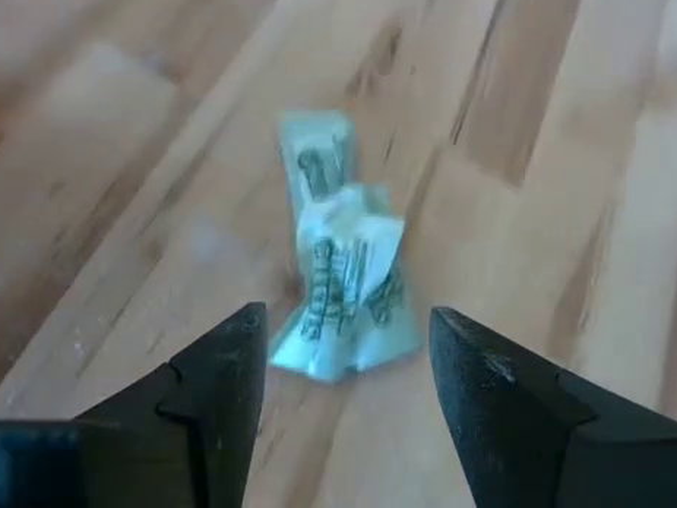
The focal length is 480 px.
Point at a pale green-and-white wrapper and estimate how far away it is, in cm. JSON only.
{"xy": [348, 330], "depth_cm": 16.1}
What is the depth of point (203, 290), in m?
0.158
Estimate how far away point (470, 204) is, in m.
0.202
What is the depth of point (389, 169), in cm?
19.5
